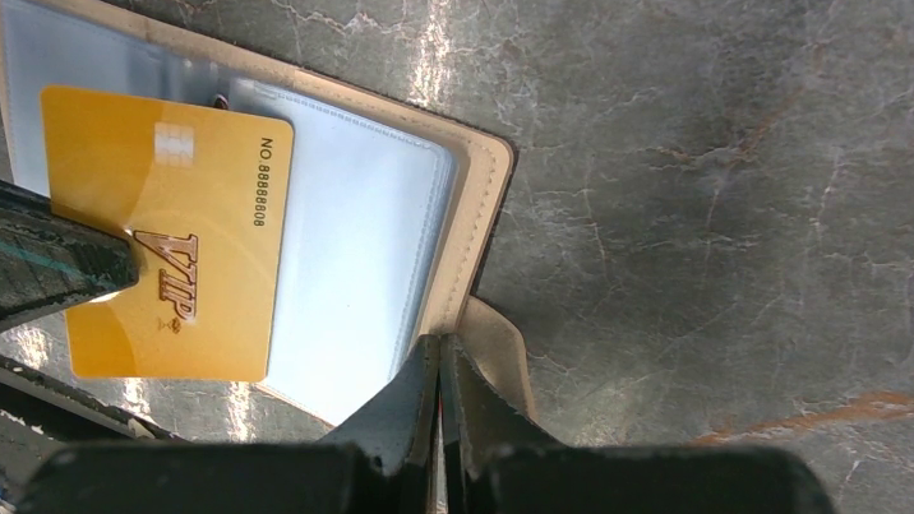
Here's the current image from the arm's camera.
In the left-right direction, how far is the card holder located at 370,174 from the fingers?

1.8 cm left.

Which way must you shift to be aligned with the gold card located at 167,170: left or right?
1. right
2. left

2.

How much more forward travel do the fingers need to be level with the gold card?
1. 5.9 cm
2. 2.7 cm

2.

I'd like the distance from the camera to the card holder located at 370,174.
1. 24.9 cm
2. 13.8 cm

2.

